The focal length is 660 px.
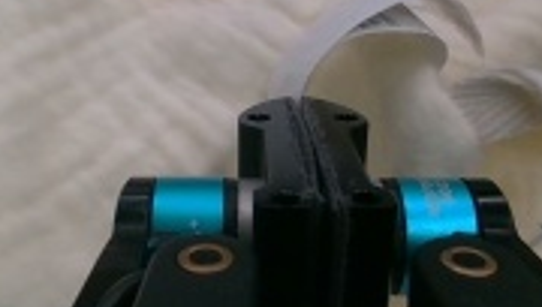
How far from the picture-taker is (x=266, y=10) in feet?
0.624

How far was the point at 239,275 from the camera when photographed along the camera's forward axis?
6.8 cm

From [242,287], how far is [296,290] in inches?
0.59

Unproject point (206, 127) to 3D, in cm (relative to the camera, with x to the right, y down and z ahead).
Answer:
(-1.6, -0.6, 16.2)

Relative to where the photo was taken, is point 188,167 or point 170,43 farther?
point 170,43

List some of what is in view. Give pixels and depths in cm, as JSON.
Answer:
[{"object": "white label", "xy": [368, 25], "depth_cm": 10.4}]

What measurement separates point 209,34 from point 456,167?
3.56 inches

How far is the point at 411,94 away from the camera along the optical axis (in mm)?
109

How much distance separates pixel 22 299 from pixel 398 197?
2.99 inches

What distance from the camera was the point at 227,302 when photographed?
0.210 feet

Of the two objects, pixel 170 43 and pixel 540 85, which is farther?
pixel 170 43

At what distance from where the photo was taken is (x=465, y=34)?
12.5 centimetres

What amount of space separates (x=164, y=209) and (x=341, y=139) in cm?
2.6

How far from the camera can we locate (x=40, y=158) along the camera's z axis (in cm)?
14.7

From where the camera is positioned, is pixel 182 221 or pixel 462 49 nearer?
pixel 182 221

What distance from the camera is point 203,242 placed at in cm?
7.4

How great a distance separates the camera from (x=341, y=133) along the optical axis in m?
0.091

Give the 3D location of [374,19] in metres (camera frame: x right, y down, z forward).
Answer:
(0.017, -0.022, 0.106)
